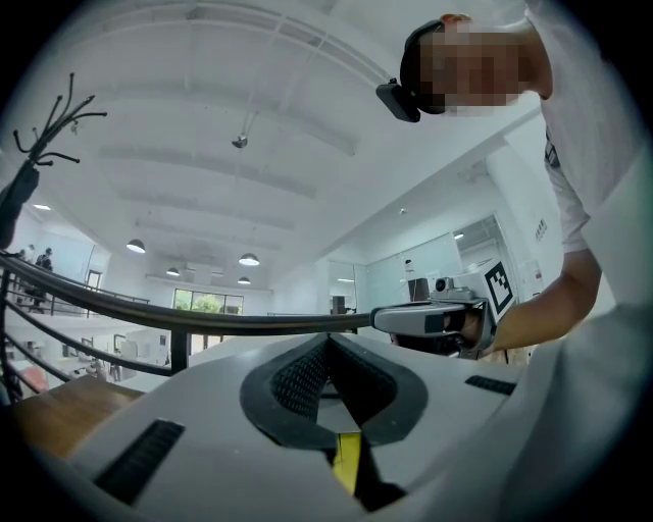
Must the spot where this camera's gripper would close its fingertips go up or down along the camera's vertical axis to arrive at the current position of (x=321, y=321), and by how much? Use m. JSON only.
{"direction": "down", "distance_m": 0.236}

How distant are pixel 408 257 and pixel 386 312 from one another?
447.1 cm

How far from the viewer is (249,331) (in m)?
0.520

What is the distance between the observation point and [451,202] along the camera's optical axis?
123.03 inches

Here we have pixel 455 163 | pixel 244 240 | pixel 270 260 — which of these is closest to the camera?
pixel 455 163

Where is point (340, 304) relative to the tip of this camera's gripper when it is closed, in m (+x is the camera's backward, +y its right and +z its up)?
(-2.832, 0.218, -0.794)

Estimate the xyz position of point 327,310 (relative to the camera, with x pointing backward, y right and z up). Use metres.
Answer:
(-4.235, -0.047, -1.398)

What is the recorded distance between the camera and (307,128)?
7.578ft

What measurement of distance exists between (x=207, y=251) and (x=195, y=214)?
2.427 meters

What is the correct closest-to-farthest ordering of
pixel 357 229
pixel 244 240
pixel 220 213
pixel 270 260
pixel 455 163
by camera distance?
1. pixel 455 163
2. pixel 357 229
3. pixel 220 213
4. pixel 244 240
5. pixel 270 260

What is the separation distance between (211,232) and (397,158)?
6338 mm

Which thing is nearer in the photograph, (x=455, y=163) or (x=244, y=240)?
(x=455, y=163)

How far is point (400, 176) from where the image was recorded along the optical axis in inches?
76.73

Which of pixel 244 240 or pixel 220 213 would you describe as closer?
pixel 220 213

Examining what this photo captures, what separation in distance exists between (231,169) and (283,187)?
1.374 meters

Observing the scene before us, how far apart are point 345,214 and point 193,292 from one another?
7.755m

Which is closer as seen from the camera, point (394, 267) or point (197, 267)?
point (394, 267)

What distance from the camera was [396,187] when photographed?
201.6 centimetres

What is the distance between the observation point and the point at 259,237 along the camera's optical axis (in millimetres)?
5733

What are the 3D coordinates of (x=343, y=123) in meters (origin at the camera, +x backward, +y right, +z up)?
(-2.364, 0.279, 2.630)

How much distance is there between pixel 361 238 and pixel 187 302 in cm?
842.7

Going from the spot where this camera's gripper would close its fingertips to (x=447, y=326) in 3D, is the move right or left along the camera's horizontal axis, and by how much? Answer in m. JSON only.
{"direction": "right", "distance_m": 0.121}

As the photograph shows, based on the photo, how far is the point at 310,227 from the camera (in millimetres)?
4283

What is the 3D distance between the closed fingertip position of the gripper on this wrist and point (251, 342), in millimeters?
2343

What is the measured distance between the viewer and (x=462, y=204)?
290.6 centimetres

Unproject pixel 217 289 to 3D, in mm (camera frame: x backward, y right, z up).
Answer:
(-6332, -5246, -1326)

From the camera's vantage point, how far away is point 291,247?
18.123 feet
